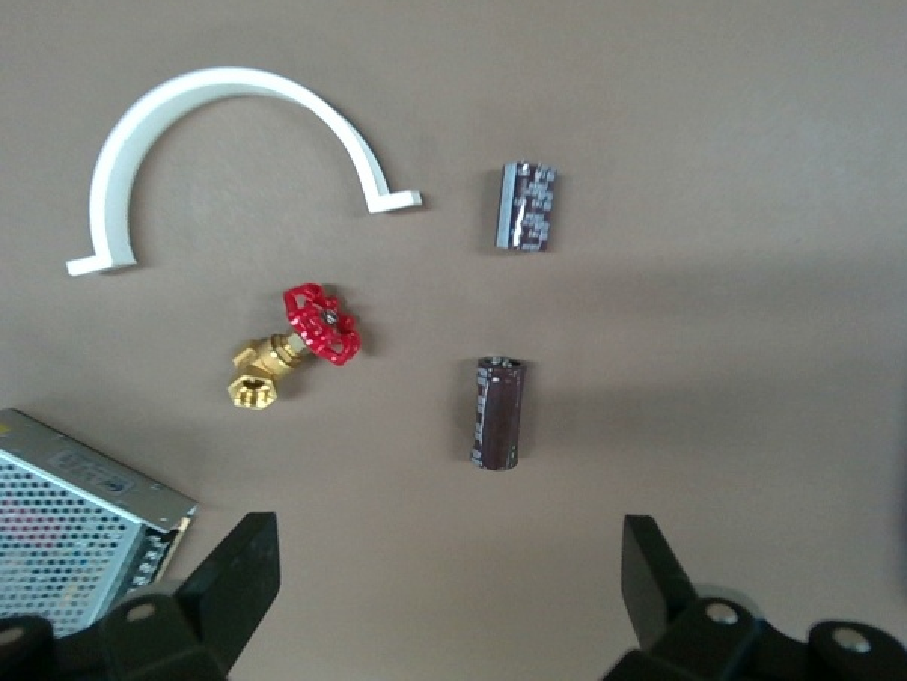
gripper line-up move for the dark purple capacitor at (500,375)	0.018 metres to the right, 0.019 metres up
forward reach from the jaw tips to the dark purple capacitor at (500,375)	0.168 metres
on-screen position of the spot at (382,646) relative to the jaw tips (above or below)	below
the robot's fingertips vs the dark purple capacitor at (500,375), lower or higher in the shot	lower
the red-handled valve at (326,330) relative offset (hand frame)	0.076 metres to the left, 0.046 metres up, 0.152 metres forward
